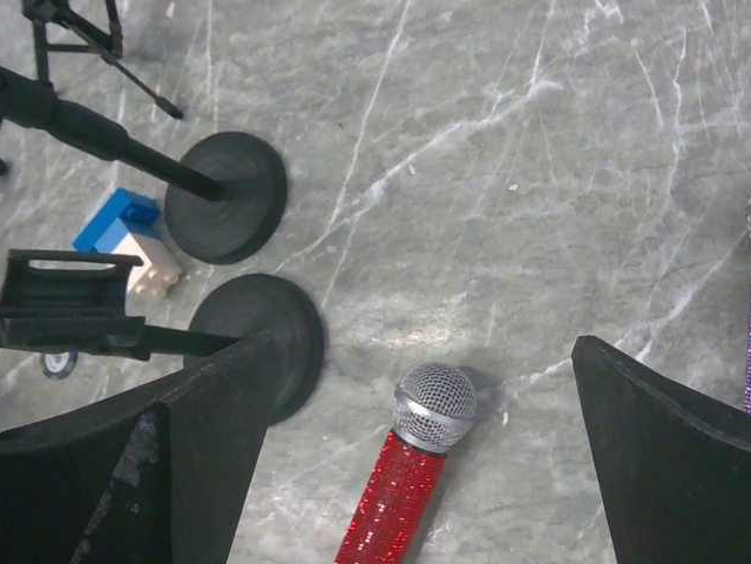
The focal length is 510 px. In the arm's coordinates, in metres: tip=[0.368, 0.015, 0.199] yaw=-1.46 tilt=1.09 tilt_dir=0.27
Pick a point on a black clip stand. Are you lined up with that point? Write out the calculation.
Black clip stand: pixel (53, 314)
Where the gripper would land, going straight down: (526, 364)
Error right in the picture ≈ -0.169 m
Error up in the picture ≈ 0.016 m
Picture right, in the arm's axes = (cos(yaw), sin(yaw)) = (cos(-1.46), sin(-1.46)) = (0.111, -0.994)
Picture up, in the arm's axes = (-sin(yaw), cos(yaw)) = (0.994, 0.111)
Move = error right × picture right + error up × picture up = -0.169 × (0.111, -0.994) + 0.016 × (0.994, 0.111) = (-0.003, 0.170) m
New position = tip + move = (0.368, 0.015) + (-0.003, 0.170) = (0.365, 0.185) m
Length of the move = √((-0.003)² + 0.170²) = 0.170 m
Lined up (within 0.02 m)? 0.170 ≥ 0.02, so no
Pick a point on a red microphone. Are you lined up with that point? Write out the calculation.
Red microphone: pixel (433, 394)
Where the gripper would land, going straight down: (526, 364)
Error right in the picture ≈ -0.046 m
Error up in the picture ≈ -0.018 m
Picture right, in the arm's axes = (cos(yaw), sin(yaw)) = (cos(-1.46), sin(-1.46)) = (0.111, -0.994)
Picture up, in the arm's axes = (-sin(yaw), cos(yaw)) = (0.994, 0.111)
Move = error right × picture right + error up × picture up = -0.046 × (0.111, -0.994) + (-0.018) × (0.994, 0.111) = (-0.023, 0.044) m
New position = tip + move = (0.368, 0.015) + (-0.023, 0.044) = (0.345, 0.059) m
Length of the move = √((-0.023)² + 0.044²) = 0.050 m
Lined up (within 0.02 m)? 0.050 ≥ 0.02, so no
